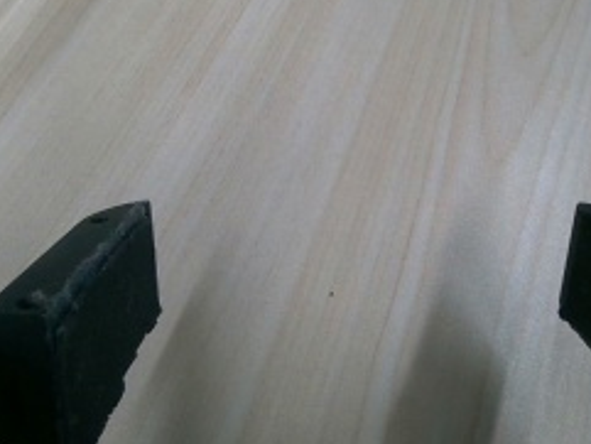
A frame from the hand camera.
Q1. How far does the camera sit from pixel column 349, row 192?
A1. The camera is separated from pixel column 349, row 192 by 131 millimetres.

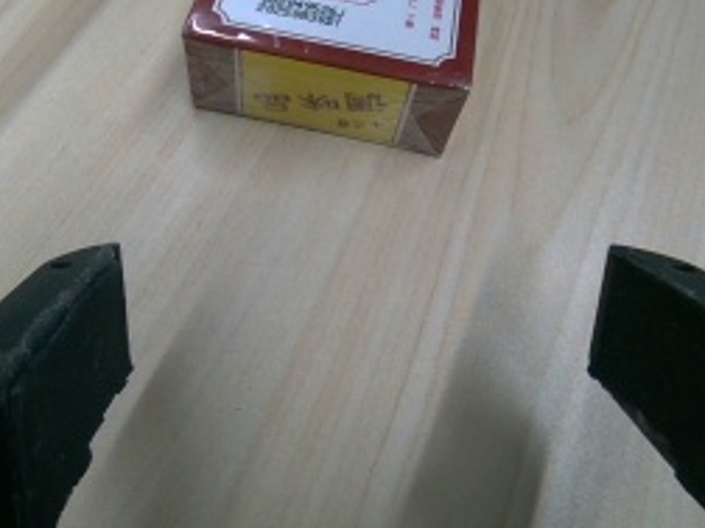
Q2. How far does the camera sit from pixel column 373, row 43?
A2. The camera is separated from pixel column 373, row 43 by 122 millimetres.

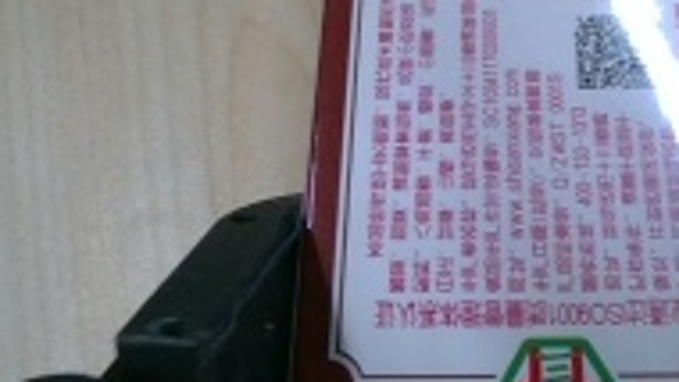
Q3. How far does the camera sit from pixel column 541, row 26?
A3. The camera is separated from pixel column 541, row 26 by 89 millimetres.

